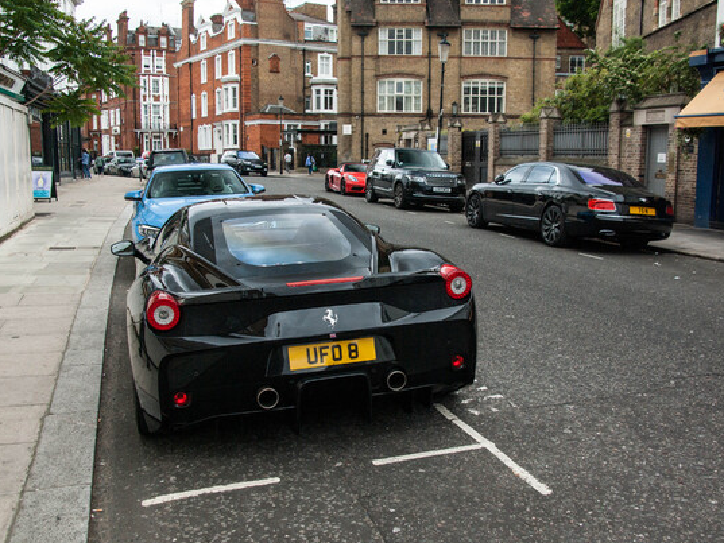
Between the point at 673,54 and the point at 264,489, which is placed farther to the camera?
the point at 673,54

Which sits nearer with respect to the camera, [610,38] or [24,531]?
[24,531]

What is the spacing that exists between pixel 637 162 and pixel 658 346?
1384 cm

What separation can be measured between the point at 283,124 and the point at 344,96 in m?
15.9

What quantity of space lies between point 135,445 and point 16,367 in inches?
74.8

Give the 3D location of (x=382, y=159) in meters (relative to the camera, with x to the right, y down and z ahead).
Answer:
(0.67, -3.72, 23.92)

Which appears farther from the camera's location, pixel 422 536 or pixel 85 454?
pixel 85 454

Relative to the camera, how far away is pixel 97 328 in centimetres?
677

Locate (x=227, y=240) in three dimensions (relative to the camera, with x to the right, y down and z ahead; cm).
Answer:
(-85, -19, 455)

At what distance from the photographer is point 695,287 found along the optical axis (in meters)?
9.33

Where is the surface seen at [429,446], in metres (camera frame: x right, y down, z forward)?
(0.38, 0.98, 4.02)

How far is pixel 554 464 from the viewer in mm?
3769

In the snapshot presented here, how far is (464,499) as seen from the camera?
11.2 feet

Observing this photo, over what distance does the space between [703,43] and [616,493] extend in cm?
2187

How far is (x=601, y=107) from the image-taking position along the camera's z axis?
21640 mm

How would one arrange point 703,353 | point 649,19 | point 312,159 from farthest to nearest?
point 312,159, point 649,19, point 703,353

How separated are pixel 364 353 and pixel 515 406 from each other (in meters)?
1.34

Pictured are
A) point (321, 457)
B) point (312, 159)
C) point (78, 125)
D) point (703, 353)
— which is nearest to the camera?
point (321, 457)

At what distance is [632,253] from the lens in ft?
42.0

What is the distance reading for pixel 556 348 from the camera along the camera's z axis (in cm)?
609

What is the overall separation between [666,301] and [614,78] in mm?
13636

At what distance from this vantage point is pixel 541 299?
8.23 meters

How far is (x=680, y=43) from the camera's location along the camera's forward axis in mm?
23808
